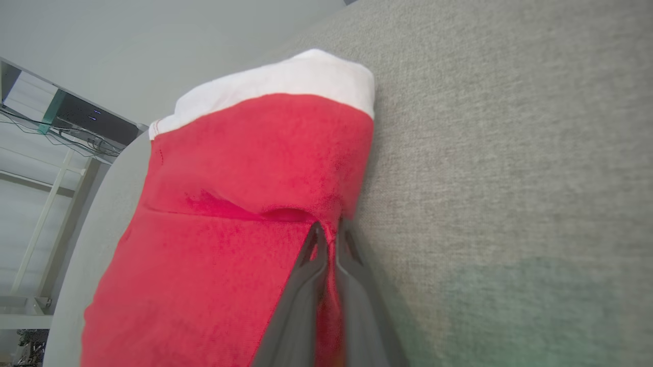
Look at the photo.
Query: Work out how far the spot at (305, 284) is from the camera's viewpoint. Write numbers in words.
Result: Seven centimetres
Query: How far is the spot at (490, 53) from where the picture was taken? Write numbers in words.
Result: Ten centimetres
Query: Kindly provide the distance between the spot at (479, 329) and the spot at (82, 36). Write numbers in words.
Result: Ninety-eight centimetres
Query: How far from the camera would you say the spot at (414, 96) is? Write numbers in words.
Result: Twelve centimetres
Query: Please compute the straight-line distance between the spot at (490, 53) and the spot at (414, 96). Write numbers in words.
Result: Three centimetres
